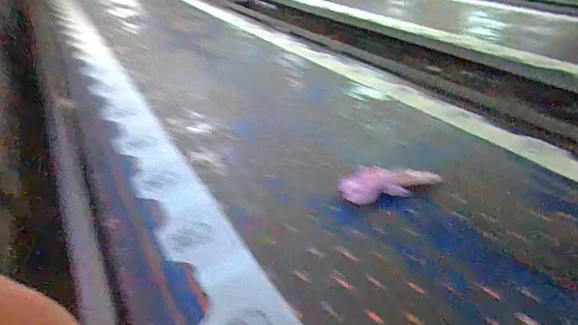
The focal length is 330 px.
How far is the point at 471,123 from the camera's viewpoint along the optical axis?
3.380 ft

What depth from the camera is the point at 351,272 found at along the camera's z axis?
606 millimetres

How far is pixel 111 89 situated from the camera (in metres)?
1.236

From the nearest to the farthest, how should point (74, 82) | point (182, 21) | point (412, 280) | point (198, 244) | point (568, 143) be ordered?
point (412, 280), point (198, 244), point (568, 143), point (74, 82), point (182, 21)

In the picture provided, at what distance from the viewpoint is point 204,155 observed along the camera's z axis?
903 millimetres

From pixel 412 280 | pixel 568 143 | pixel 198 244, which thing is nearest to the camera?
pixel 412 280

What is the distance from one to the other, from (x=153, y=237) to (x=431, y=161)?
836mm

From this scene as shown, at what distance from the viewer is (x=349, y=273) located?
0.607m

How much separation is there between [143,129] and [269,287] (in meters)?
0.712

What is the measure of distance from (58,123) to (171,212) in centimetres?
54.4

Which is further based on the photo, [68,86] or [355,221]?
[68,86]

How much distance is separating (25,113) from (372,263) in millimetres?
1060

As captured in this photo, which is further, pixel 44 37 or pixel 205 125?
pixel 44 37

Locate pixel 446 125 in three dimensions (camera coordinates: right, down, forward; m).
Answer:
(0.487, -0.114, 1.019)

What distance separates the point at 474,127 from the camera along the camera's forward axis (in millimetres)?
1034

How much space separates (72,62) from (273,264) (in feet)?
4.799

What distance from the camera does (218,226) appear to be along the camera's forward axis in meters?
0.698

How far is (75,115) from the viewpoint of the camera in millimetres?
1052

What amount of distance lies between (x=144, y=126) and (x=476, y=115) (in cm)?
105.3

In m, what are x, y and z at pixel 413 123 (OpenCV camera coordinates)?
(0.387, -0.122, 1.026)

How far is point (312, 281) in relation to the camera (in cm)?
59.9

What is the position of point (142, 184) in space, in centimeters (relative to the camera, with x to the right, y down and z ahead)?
(-35.8, 5.4, 80.3)

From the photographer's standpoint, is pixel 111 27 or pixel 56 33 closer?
pixel 56 33
